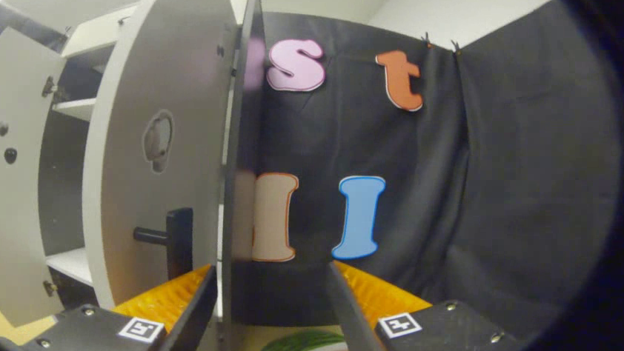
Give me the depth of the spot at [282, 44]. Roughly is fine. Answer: About 72 cm.
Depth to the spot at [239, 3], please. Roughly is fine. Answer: About 36 cm.
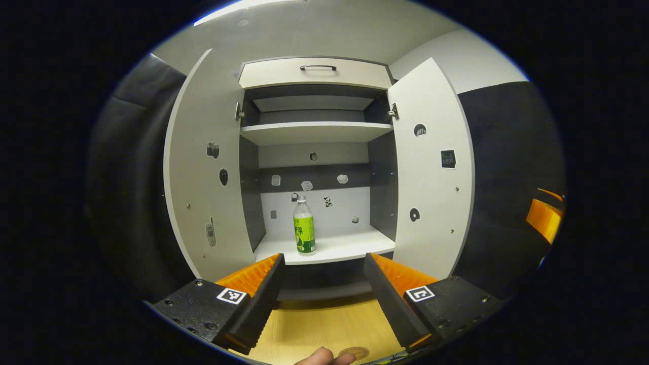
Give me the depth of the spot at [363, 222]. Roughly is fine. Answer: About 72 cm.
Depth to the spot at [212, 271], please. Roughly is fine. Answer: About 19 cm.
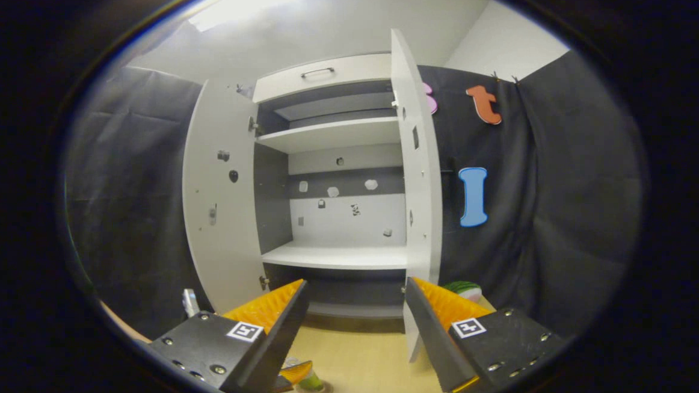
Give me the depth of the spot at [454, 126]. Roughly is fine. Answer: About 78 cm.
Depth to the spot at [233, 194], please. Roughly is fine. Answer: About 47 cm.
